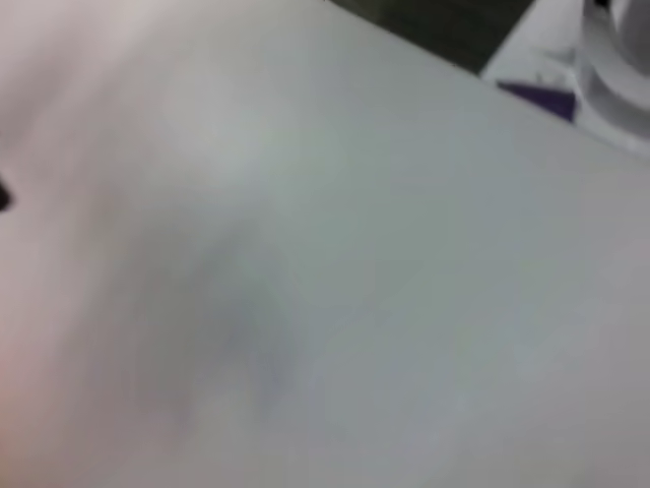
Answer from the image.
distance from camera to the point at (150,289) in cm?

36.4 cm

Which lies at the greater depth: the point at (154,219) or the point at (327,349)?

The point at (154,219)

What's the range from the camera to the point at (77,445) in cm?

35.7 cm

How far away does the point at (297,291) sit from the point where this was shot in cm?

33.3 cm

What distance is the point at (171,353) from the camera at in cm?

35.0 cm

